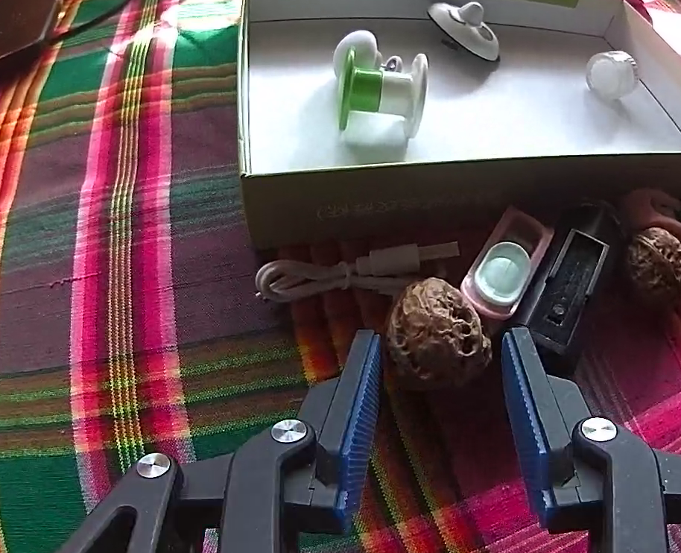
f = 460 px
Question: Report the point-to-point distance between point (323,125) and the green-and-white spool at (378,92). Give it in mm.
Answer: 29 mm.

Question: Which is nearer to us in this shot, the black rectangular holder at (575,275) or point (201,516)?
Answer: Point (201,516).

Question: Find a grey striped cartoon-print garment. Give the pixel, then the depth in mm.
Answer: No grey striped cartoon-print garment in view.

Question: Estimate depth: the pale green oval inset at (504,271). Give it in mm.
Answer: 124 mm.

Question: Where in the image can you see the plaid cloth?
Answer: (68,241)

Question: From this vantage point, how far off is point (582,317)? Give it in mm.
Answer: 121 mm.

